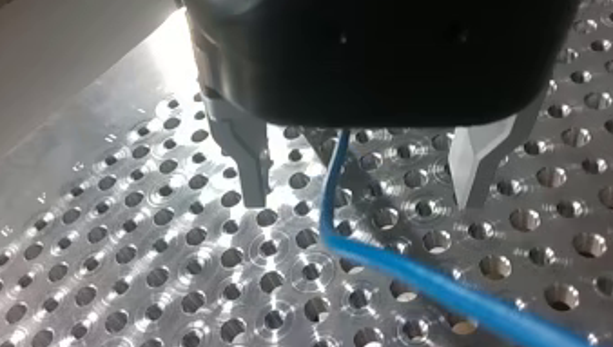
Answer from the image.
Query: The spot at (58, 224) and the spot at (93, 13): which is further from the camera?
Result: The spot at (93, 13).
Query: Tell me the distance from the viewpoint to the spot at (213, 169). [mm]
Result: About 231 millimetres.
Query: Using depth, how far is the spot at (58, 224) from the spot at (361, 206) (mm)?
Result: About 129 millimetres.
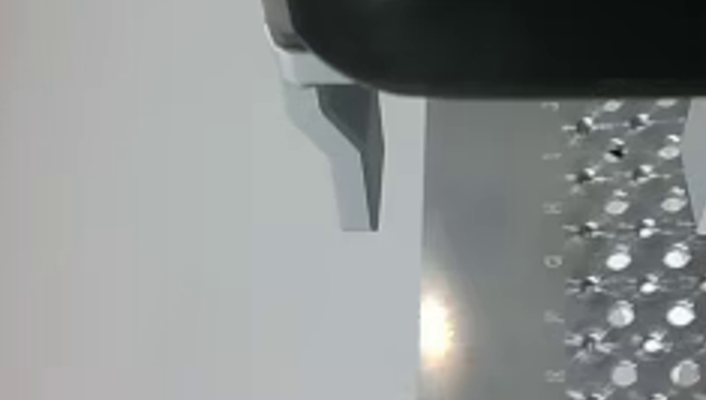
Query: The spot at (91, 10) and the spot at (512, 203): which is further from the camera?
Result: The spot at (91, 10).
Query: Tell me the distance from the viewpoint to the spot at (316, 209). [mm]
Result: About 374 millimetres.
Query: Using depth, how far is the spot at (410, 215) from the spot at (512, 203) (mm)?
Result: About 44 millimetres.
